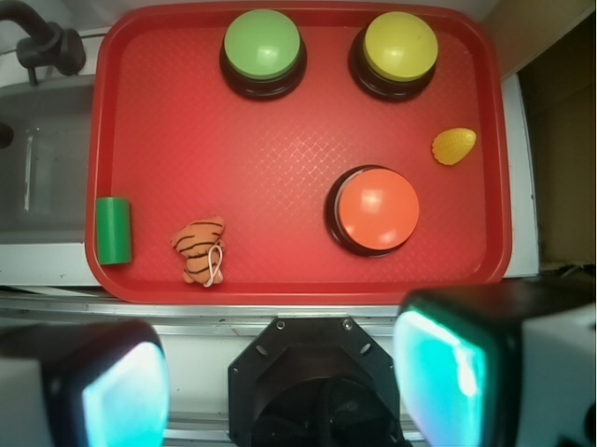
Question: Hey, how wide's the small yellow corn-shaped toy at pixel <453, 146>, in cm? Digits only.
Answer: 4.0

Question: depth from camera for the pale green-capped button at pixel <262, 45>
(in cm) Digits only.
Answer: 27.4

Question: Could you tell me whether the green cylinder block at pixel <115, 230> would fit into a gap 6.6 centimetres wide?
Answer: Yes

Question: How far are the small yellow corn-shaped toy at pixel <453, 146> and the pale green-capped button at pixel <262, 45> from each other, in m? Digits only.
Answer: 0.198

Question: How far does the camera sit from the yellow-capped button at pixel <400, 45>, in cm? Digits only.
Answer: 27.0

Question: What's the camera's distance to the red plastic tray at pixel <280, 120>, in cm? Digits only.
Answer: 30.5

